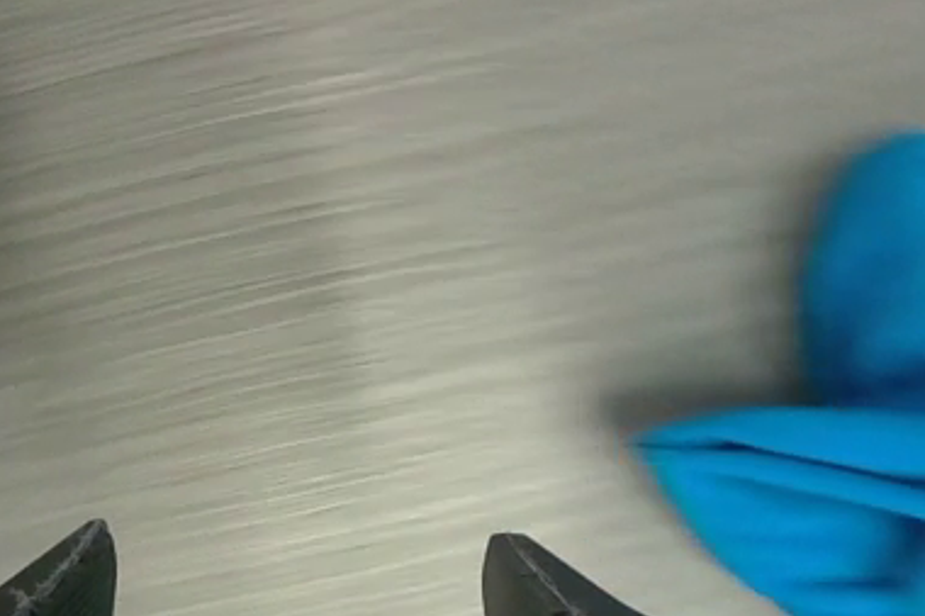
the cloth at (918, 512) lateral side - Right
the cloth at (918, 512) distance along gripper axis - 93 millimetres
